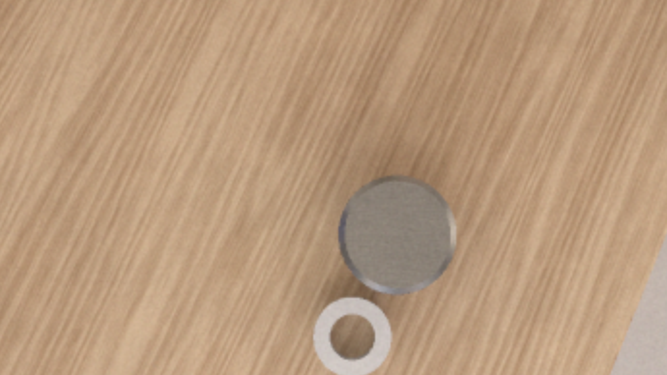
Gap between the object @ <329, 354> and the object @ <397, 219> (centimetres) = 1.1
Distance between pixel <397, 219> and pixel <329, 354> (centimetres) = 13.6
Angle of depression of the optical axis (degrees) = 86
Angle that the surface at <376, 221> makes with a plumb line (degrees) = 90
